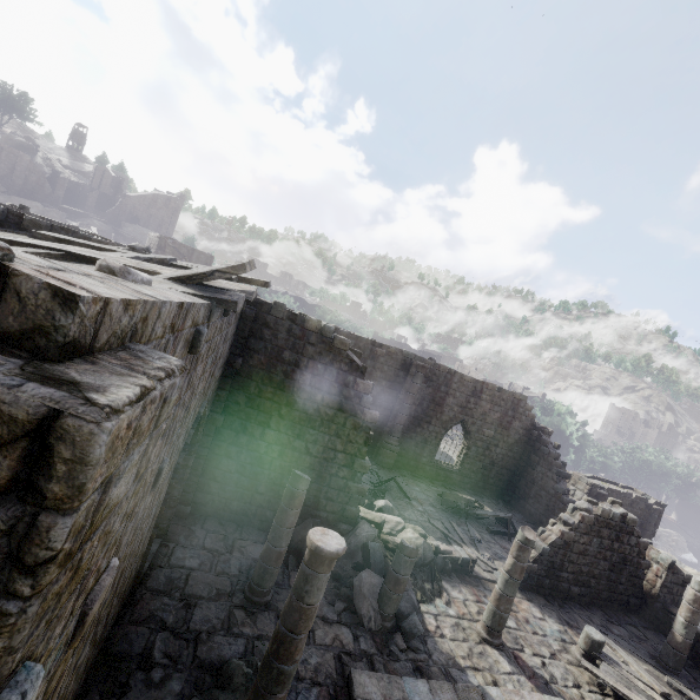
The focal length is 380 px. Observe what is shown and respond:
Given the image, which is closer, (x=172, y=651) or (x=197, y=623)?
(x=172, y=651)

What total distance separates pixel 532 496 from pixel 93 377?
26.2 m

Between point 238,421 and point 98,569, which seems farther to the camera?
point 238,421

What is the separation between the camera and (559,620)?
13152 millimetres

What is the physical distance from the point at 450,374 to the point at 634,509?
1693 centimetres

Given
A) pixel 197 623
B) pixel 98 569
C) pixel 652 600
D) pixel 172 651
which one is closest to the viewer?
pixel 98 569

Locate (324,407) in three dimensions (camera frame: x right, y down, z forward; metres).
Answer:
(-0.79, 1.85, 12.05)

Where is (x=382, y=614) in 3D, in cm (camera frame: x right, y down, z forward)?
(87, 701, 995)

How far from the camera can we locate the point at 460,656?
9.86 meters

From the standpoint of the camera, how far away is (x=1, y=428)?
1327 mm

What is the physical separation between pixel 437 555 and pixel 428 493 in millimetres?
7555

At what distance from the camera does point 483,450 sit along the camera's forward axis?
24.1 meters

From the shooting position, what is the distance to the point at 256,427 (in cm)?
1176

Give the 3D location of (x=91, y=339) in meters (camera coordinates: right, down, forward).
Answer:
(-1.27, -0.05, 1.88)

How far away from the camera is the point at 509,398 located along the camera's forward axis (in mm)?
23971

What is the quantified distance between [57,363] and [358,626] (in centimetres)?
1084

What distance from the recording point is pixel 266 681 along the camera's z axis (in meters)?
5.82

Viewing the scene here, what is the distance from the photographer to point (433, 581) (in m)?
12.3

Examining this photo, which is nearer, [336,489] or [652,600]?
[336,489]

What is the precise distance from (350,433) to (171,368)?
408 inches

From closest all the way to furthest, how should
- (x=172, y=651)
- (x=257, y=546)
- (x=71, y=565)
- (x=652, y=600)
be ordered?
(x=71, y=565) < (x=172, y=651) < (x=257, y=546) < (x=652, y=600)

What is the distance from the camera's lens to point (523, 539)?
10.7 meters

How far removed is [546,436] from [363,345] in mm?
13772
